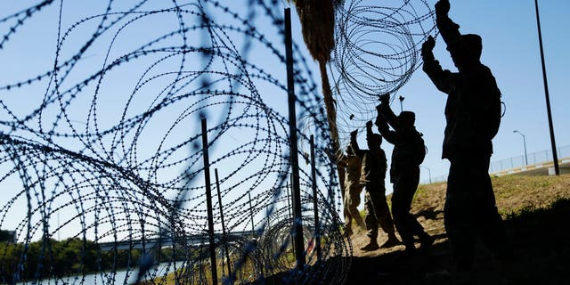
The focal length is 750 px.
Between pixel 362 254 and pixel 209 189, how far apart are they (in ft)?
15.3

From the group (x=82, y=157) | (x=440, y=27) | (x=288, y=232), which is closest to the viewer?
(x=82, y=157)

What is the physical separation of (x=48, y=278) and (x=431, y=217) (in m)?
9.48

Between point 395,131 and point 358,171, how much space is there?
5.02 m

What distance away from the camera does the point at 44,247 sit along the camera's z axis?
5547mm

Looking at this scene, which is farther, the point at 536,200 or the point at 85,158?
the point at 536,200

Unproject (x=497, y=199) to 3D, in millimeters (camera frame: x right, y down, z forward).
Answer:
(4050, 1078, 14312)

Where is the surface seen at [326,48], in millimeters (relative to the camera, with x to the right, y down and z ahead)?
(1085, -2462, 19672)

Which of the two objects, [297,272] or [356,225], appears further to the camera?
[356,225]

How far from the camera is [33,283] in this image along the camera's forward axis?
6.27 m

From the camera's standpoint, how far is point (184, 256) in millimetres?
7492

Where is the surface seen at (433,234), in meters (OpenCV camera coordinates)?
(2.44, 1.52, 12.37)

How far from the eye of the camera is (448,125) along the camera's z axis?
712cm

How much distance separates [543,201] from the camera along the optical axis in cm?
1234

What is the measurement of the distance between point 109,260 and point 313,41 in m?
11.1

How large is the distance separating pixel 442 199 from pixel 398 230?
6.84m

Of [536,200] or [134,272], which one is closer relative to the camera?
[134,272]

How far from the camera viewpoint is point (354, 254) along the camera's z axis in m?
13.3

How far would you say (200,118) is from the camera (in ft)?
28.4

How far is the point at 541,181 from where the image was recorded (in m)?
15.2

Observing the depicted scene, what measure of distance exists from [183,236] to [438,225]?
7.55m

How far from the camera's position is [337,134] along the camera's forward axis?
42.5 ft

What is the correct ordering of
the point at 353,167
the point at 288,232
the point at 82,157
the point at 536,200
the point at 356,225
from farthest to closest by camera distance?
the point at 356,225 > the point at 353,167 > the point at 536,200 > the point at 288,232 > the point at 82,157
